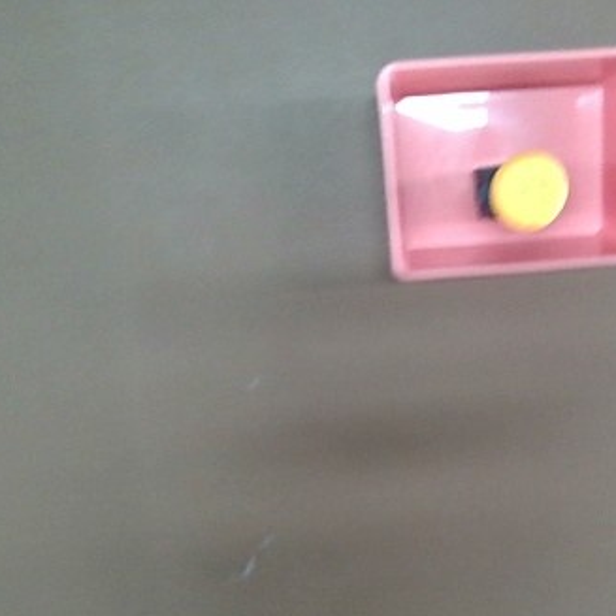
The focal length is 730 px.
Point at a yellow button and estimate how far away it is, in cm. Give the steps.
Location: (528, 200)
Edge pixels: (490, 191), (567, 191)
Apparent size = 567 − 490 = 77 px
Actual size ≈ 4.1 cm
Distance = focal length × actual size / apparent size = 730 × 4.1 / 77 = 38.9 cm
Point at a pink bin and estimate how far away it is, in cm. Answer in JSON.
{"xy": [456, 115], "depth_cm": 44.3}
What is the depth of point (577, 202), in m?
0.463
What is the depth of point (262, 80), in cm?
43.1
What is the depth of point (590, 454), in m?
0.509
